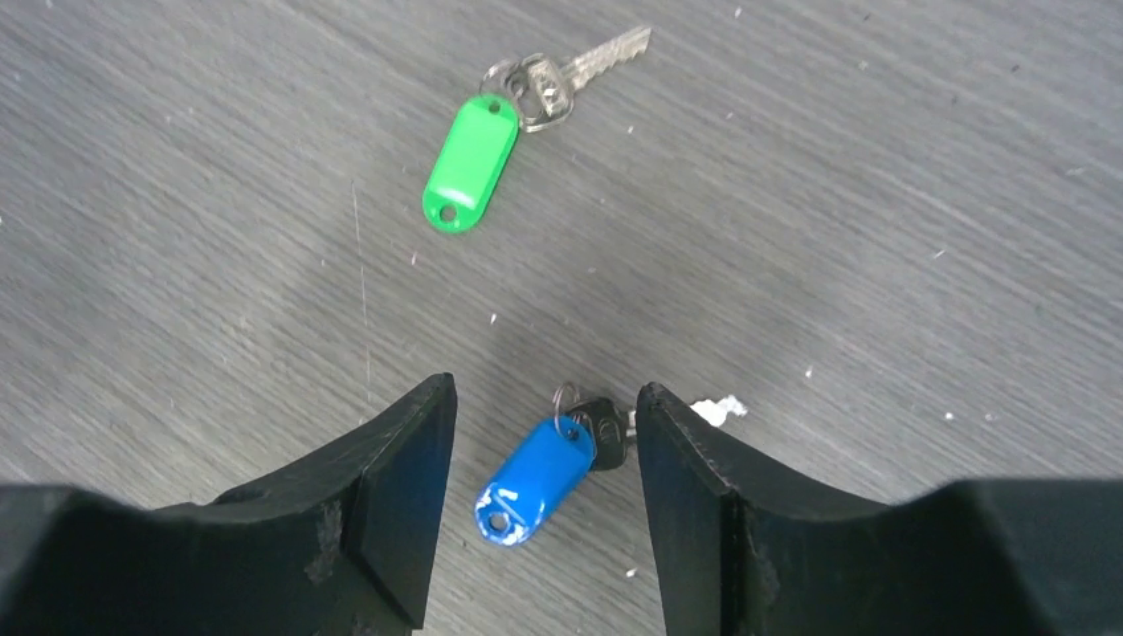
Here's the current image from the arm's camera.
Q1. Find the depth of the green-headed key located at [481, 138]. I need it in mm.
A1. Roughly 193 millimeters.

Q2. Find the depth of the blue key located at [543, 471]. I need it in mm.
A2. Roughly 176 millimeters.

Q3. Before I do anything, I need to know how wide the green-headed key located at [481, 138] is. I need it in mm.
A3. Roughly 22 millimeters.

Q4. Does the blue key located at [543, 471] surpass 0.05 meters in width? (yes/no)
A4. No.

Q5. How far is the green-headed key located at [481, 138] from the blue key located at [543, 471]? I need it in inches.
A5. Roughly 4.4 inches.

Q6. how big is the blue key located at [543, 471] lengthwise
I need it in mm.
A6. Roughly 46 millimeters.

